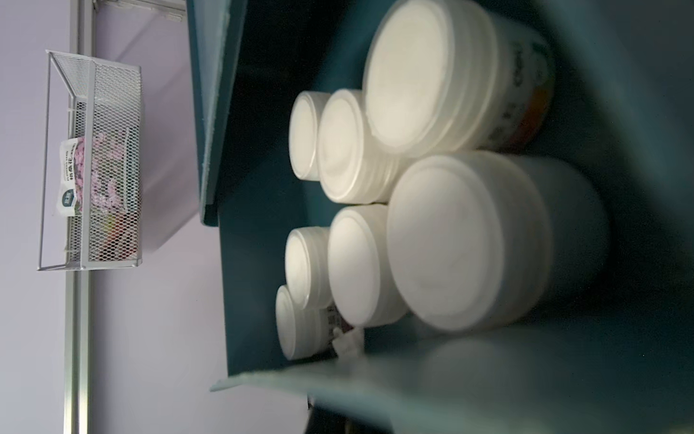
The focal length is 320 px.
camera to the surface at (229, 62) distance pls
Answer in a sentence.
Answer: From the lens, the surface at (229, 62) is about 3.9 in away.
How much farther from the viewer is the surface at (165, 238) than the surface at (382, 42)? Answer in a sentence.
Answer: Compared with the surface at (382, 42), the surface at (165, 238) is farther from the lens by 19.8 in.
How far from the camera would you say the surface at (222, 394) is? Answer in a sentence.
Answer: The depth of the surface at (222, 394) is 23.4 in.
Could you estimate how far the surface at (178, 315) is from the camera? Answer in a sentence.
Answer: The surface at (178, 315) is at a depth of 22.6 in.
What's the length of the vector from the surface at (145, 171) to the surface at (165, 238)? Answer in a sentence.
Answer: distance from the surface at (145, 171) to the surface at (165, 238) is roughly 4.7 in
Of the surface at (452, 3) and the surface at (145, 171), is the latter farther from the camera? Reply YES or NO.
Answer: YES.
Any idea how far the surface at (382, 42) is from the surface at (452, 3)? Reply in plain English.
Answer: Straight-line distance, the surface at (382, 42) to the surface at (452, 3): 0.7 in.
